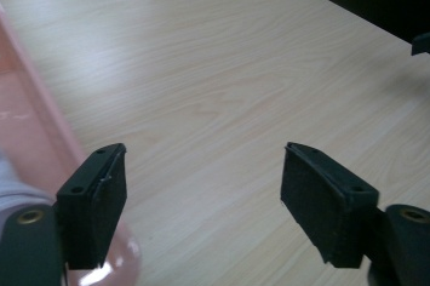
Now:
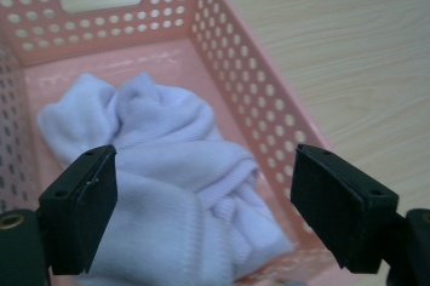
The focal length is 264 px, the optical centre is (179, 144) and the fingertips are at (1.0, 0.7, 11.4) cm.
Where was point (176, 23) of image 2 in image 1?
out of view
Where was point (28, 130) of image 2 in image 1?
out of view
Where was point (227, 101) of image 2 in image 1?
[46, 131]
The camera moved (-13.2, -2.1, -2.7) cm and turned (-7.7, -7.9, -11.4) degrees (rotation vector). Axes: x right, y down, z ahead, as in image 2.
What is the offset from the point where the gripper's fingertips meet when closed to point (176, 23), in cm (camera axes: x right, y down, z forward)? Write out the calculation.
Same point in image 1: out of view, so can't triangulate
Estimated depth: about 30.7 cm
Right of the camera = (x - centre x) * depth / focal length = (176 - 179) * 30.7 / 264 = -0.3 cm
Down from the camera = (y - centre y) * depth / focal length = (23 - 144) * 30.7 / 264 = -14.1 cm
From the fingertips = (right, down, depth) - fingertips = (-0.3, -14.1, 30.7) - (1.0, 0.7, 11.4) = (-1.3, -14.8, 19.3) cm
Between the fingers? no
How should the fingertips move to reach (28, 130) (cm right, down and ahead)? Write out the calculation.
Same point in image 1: out of view, so can't triangulate
Estimated depth: about 23.7 cm
Right of the camera: about -13.7 cm
Down from the camera: about -1.3 cm
From the fingertips = (right, down, depth) - fingertips = (-13.7, -1.3, 23.7) - (1.0, 0.7, 11.4) = (-14.7, -2.0, 12.3) cm
Between the fingers? no
